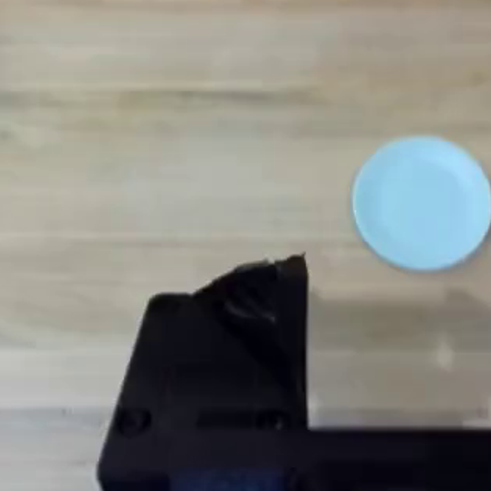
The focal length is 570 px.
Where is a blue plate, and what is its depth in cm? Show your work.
Position in the image: (422, 184)
Edges: (423, 137), (423, 270)
Span in pixels = 270 - 137 = 133 px
Actual span ≈ 11.4 cm
Distance = focal length × actual span / span in pixels = 570 × 11.4 / 133 = 48.9 cm
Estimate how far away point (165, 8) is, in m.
0.526
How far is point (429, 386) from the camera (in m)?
0.449
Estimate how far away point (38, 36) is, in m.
0.524
